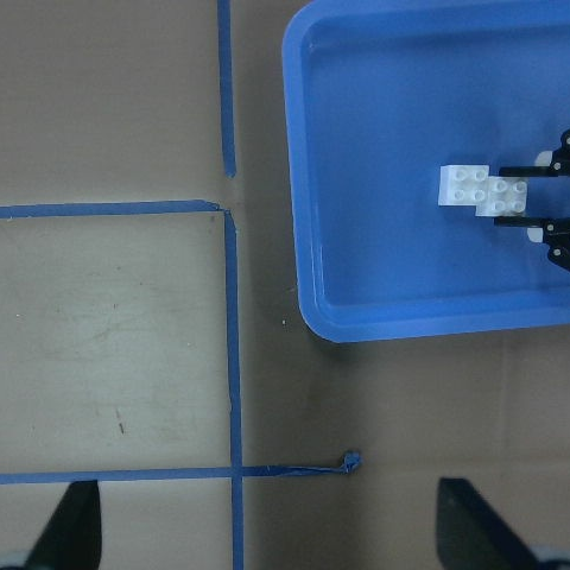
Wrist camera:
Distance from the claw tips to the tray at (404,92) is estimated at thirty-nine centimetres.
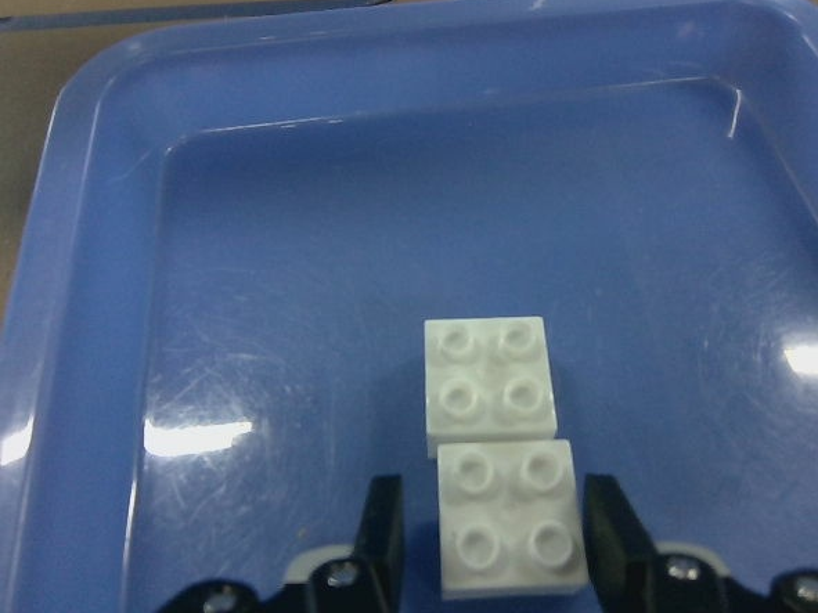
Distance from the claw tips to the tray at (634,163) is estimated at thirteen centimetres.
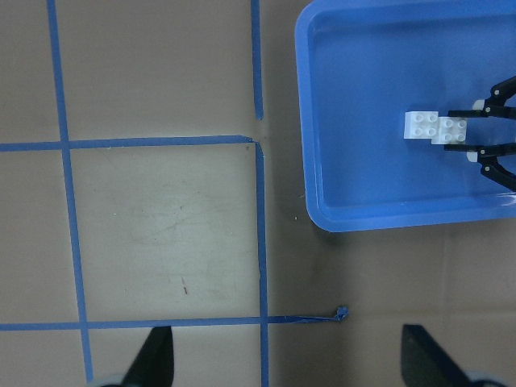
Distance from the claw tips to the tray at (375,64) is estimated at thirty-eight centimetres.
